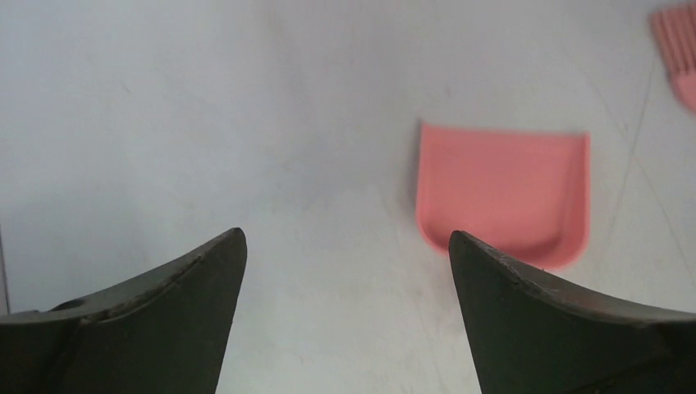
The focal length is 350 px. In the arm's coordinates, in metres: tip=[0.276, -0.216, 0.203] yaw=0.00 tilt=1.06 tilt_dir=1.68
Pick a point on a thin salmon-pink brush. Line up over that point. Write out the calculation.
Thin salmon-pink brush: pixel (673, 20)
Spot straight below the gripper: (384, 249)
Gap right in the image ~ 0.263 m
Gap up in the image ~ 0.200 m
Image right, in the arm's axes = (cos(yaw), sin(yaw)) = (cos(0.00), sin(0.00)) = (1.000, 0.000)
Image up, in the arm's axes = (-sin(yaw), cos(yaw)) = (0.000, 1.000)
Move = gap right * image right + gap up * image up = 0.263 * (1.000, 0.000) + 0.200 * (0.000, 1.000) = (0.263, 0.200) m
Target = tip + move = (0.276, -0.216) + (0.263, 0.200) = (0.539, -0.016) m
Distance to move = sqrt(0.263**2 + 0.200**2) = 0.330 m
Lined up before the move (within 0.02 m)? 0.330 >= 0.02, so no
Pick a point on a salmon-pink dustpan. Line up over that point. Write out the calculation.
Salmon-pink dustpan: pixel (503, 180)
Spot straight below the gripper: (384, 249)
Gap right in the image ~ 0.111 m
Gap up in the image ~ 0.062 m
Image right, in the arm's axes = (cos(yaw), sin(yaw)) = (cos(0.00), sin(0.00)) = (1.000, 0.000)
Image up, in the arm's axes = (-sin(yaw), cos(yaw)) = (0.000, 1.000)
Move = gap right * image right + gap up * image up = 0.111 * (1.000, 0.000) + 0.062 * (0.000, 1.000) = (0.111, 0.062) m
Target = tip + move = (0.276, -0.216) + (0.111, 0.062) = (0.387, -0.154) m
Distance to move = sqrt(0.111**2 + 0.062**2) = 0.127 m
Lined up before the move (within 0.02 m)? 0.127 >= 0.02, so no
